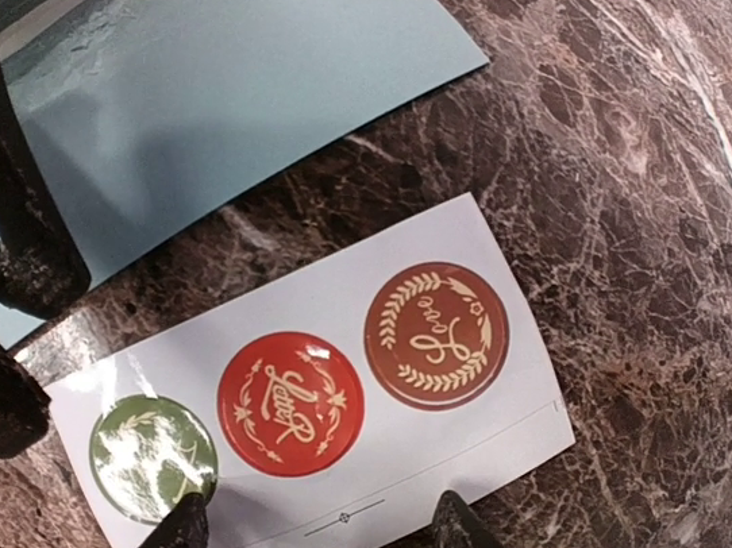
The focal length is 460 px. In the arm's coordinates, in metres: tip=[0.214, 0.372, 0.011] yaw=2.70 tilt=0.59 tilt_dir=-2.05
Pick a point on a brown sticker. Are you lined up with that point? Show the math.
Brown sticker: pixel (436, 339)
Going straight down, the gripper lands at: (320, 512)
Gap right in the picture ≈ 0.027 m
Gap up in the picture ≈ 0.039 m
Picture right, in the arm's axes = (cos(yaw), sin(yaw)) = (cos(2.70), sin(2.70)) = (-0.904, 0.427)
Picture up, in the arm's axes = (-sin(yaw), cos(yaw)) = (-0.427, -0.904)
Move = gap right × picture right + gap up × picture up = 0.027 × (-0.904, 0.427) + 0.039 × (-0.427, -0.904) = (-0.041, -0.024) m
Target = tip + move = (0.214, 0.372) + (-0.041, -0.024) = (0.173, 0.348) m
Length of the move = √((-0.041)² + (-0.024)²) = 0.048 m
Lined up (within 0.02 m)? 0.048 ≥ 0.02, so no
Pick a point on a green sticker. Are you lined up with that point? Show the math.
Green sticker: pixel (151, 448)
Going straight down, the gripper lands at: (320, 512)
Gap right in the picture ≈ -0.039 m
Gap up in the picture ≈ 0.014 m
Picture right, in the arm's axes = (cos(yaw), sin(yaw)) = (cos(2.70), sin(2.70)) = (-0.904, 0.427)
Picture up, in the arm's axes = (-sin(yaw), cos(yaw)) = (-0.427, -0.904)
Move = gap right × picture right + gap up × picture up = -0.039 × (-0.904, 0.427) + 0.014 × (-0.427, -0.904) = (0.029, -0.029) m
Target = tip + move = (0.214, 0.372) + (0.029, -0.029) = (0.243, 0.343) m
Length of the move = √(0.029² + (-0.029)²) = 0.041 m
Lined up (within 0.02 m)? 0.041 ≥ 0.02, so no
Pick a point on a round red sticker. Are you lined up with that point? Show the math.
Round red sticker: pixel (291, 397)
Going straight down, the gripper lands at: (320, 512)
Gap right in the picture ≈ -0.006 m
Gap up in the picture ≈ 0.027 m
Picture right, in the arm's axes = (cos(yaw), sin(yaw)) = (cos(2.70), sin(2.70)) = (-0.904, 0.427)
Picture up, in the arm's axes = (-sin(yaw), cos(yaw)) = (-0.427, -0.904)
Move = gap right × picture right + gap up × picture up = -0.006 × (-0.904, 0.427) + 0.027 × (-0.427, -0.904) = (-0.006, -0.027) m
Target = tip + move = (0.214, 0.372) + (-0.006, -0.027) = (0.208, 0.345) m
Length of the move = √((-0.006)² + (-0.027)²) = 0.028 m
Lined up (within 0.02 m)? 0.028 ≥ 0.02, so no
